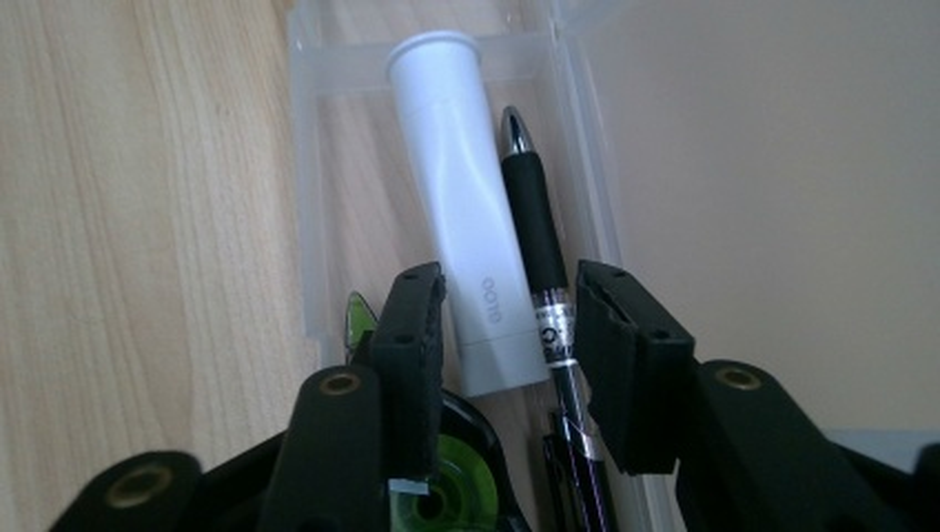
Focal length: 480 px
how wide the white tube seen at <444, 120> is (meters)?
about 0.019 meters
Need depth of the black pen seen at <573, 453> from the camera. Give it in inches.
about 4.6 inches
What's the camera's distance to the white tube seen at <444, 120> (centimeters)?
about 11.9 centimeters
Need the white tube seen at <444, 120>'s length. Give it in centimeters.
about 8.9 centimeters
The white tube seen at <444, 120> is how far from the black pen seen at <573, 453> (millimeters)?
about 87 millimeters
